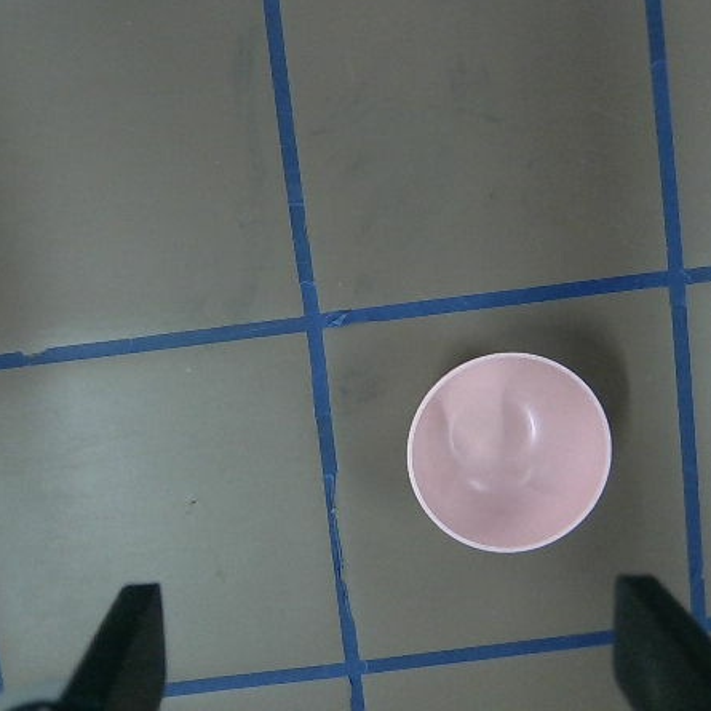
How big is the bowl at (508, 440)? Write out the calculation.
Actual size ~ 12.1 cm
Opposite edges: (408, 452), (611, 452)
Size in the image = 611 - 408 = 203 px
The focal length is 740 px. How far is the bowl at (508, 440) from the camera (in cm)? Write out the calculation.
Distance from the camera = focal length * actual size / size in the image = 740 * 12.1 / 203 = 44.1 cm
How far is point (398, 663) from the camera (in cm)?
50.7
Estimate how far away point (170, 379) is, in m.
0.484
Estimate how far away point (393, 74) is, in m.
0.464
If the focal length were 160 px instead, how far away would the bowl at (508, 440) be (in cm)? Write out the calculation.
Distance from the camera = focal length * actual size / size in the image = 160 * 12.1 / 203 = 9.5 cm
